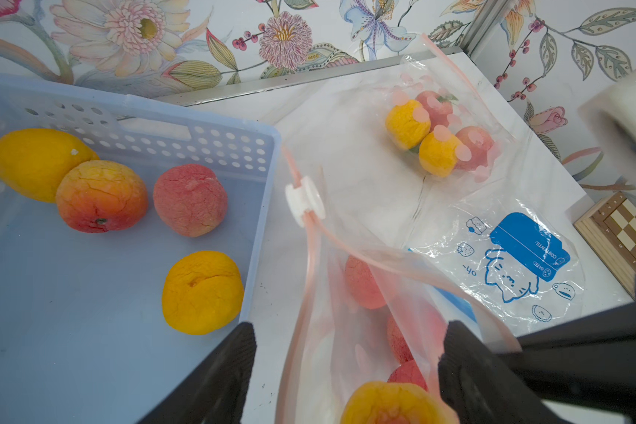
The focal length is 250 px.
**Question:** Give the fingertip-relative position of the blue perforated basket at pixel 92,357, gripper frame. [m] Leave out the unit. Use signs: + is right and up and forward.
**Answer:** [-0.22, -0.12, 0.07]

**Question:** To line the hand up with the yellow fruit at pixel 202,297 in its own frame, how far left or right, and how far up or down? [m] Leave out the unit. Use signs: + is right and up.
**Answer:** [-0.12, -0.07]

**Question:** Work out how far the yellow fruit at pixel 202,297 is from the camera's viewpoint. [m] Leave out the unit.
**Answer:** 0.20

